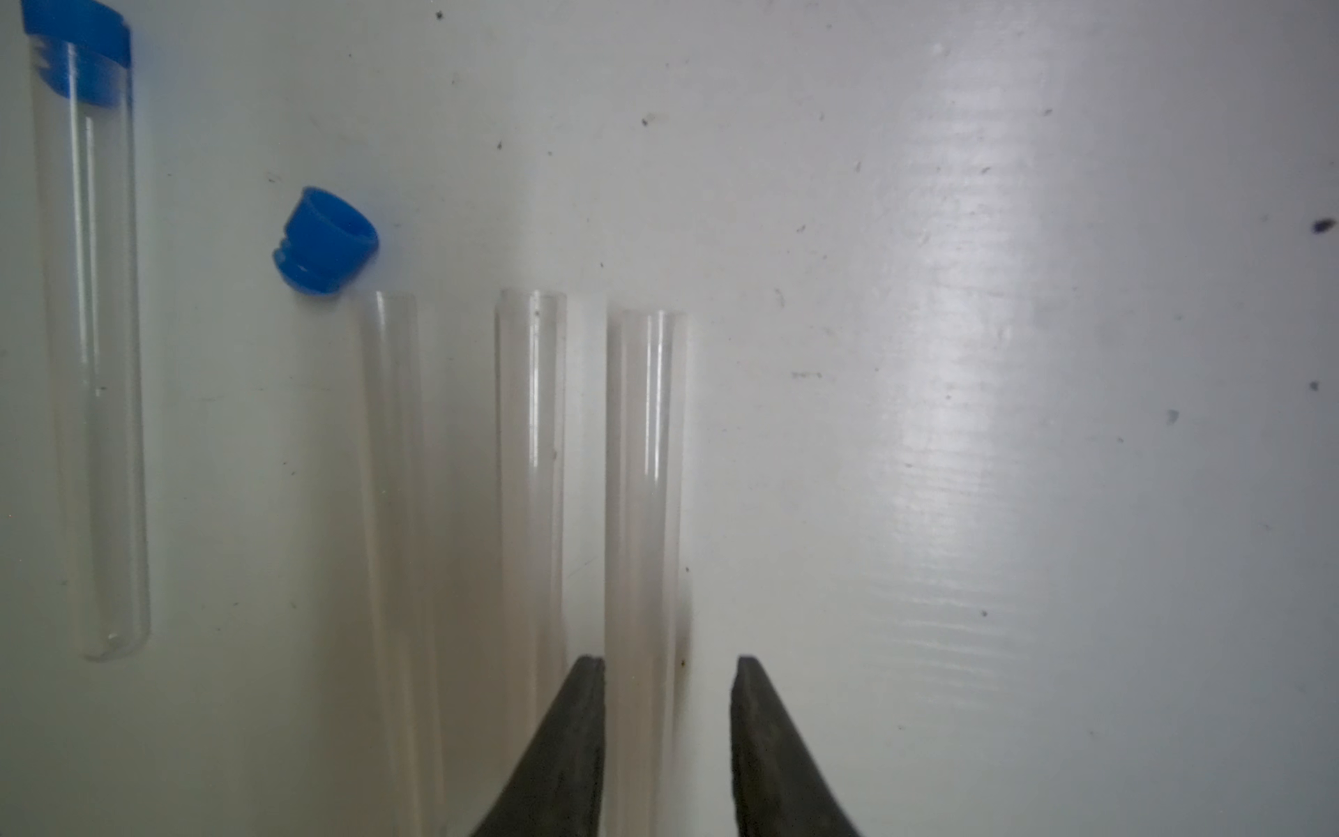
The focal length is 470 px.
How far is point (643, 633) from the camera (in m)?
0.12
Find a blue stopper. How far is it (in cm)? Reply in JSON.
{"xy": [328, 245], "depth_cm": 10.9}
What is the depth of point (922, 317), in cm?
10.7
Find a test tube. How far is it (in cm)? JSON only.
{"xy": [532, 312], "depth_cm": 11.6}
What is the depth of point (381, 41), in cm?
11.2
